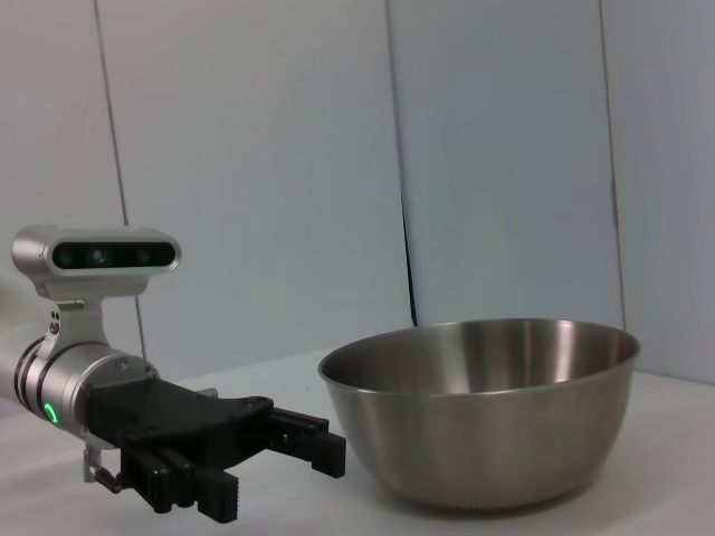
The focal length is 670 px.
Q: When you look at this picture and think about how far things are from the camera, which would you say is nearer, point (232, 123) or point (148, 417)?
A: point (148, 417)
Q: Pick the farther one: point (450, 78) or point (650, 106).
A: point (450, 78)
Q: Does point (465, 143) fall at a range of less than 50 cm from the camera?
A: no
Q: Report the depth value at point (355, 207). [cm] A rough figure will do. Digits only.
A: 101
Q: Find the depth of point (469, 423). [cm] A rough figure will do. Digits only.
A: 38
